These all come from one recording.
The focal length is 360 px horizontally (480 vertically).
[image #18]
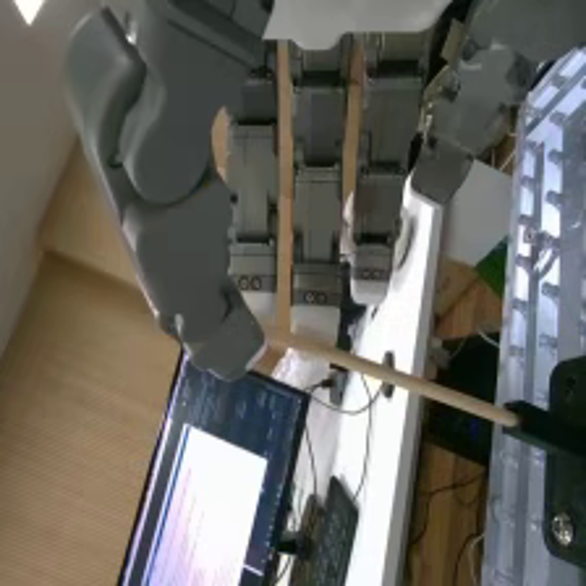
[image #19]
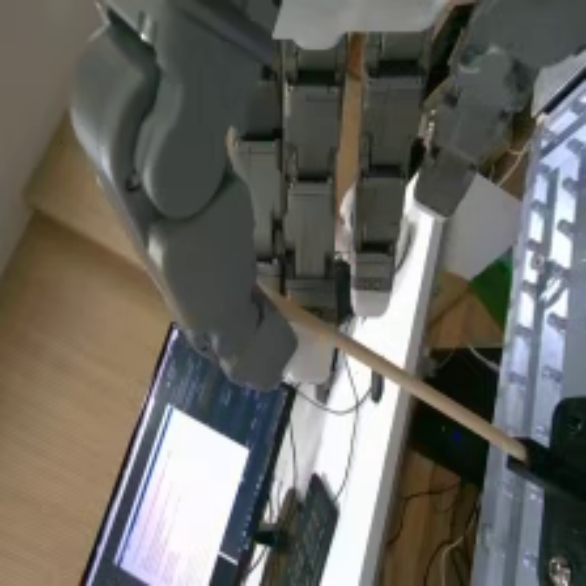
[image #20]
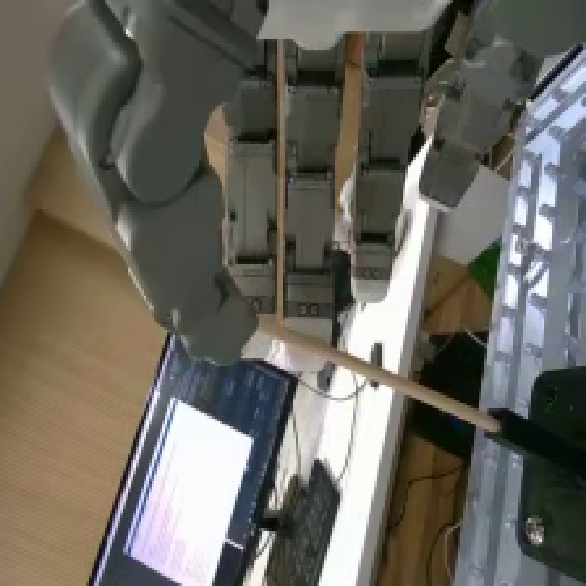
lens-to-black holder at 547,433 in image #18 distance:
148 millimeters
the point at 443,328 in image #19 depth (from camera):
1840 millimeters
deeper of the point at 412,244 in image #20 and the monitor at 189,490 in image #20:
the monitor at 189,490 in image #20
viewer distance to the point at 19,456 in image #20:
2228 millimeters
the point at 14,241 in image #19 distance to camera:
2344 millimeters
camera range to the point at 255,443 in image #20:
829 millimeters
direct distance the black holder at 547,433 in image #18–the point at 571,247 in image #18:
110 millimeters
